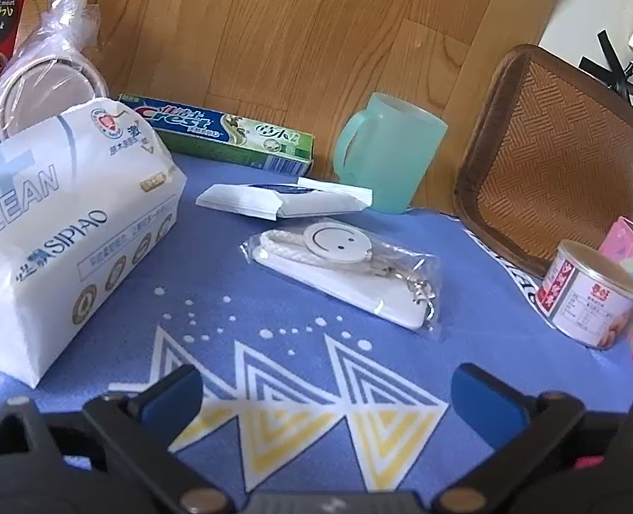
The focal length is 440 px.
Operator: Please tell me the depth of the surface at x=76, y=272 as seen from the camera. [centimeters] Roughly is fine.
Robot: Roughly 14 cm
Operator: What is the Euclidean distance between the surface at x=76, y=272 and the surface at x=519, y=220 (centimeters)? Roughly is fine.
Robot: Roughly 50 cm
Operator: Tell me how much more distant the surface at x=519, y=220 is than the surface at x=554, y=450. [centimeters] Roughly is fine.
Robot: Roughly 43 cm
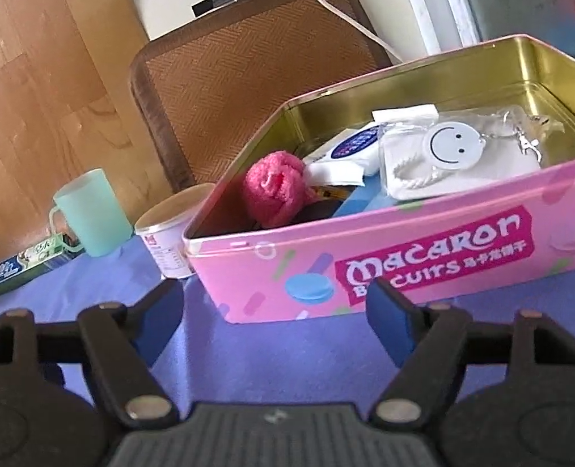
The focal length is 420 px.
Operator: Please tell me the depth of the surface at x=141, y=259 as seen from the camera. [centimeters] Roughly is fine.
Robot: Roughly 42 cm
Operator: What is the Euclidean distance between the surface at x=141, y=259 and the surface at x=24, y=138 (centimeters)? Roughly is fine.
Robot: Roughly 30 cm
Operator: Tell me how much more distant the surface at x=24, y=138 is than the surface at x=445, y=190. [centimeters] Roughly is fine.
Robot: Roughly 29 cm
